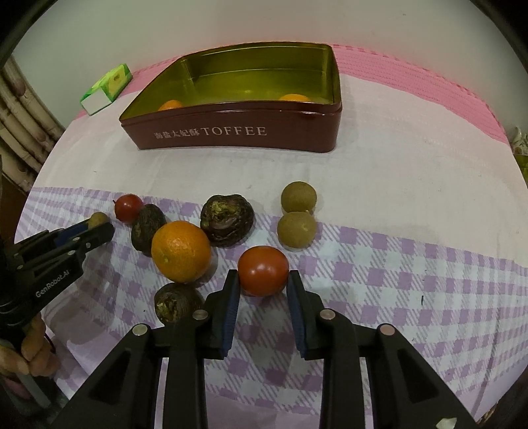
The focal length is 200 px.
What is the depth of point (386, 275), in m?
0.122
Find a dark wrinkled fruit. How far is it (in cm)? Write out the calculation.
Location: (228, 216)
Edges: (200, 220), (253, 220)
Size in pixels = 253 - 200 = 53 px
Real size ≈ 3.7 cm
Depth = focal length × real size / size in pixels = 200 × 3.7 / 53 = 14.0 cm
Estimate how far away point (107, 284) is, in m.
0.146
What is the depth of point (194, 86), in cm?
26.0
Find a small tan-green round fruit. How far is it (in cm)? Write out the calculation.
Location: (296, 227)
Edges: (277, 230), (316, 230)
Size in pixels = 316 - 277 = 39 px
Real size ≈ 2.5 cm
Depth = focal length × real size / size in pixels = 200 × 2.5 / 39 = 12.8 cm
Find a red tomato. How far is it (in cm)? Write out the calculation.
Location: (263, 265)
Edges: (259, 246), (268, 295)
Size in pixels = √((268 - 259)² + (295 - 246)²) = 50 px
Real size ≈ 2.9 cm
Depth = focal length × real size / size in pixels = 200 × 2.9 / 50 = 11.6 cm
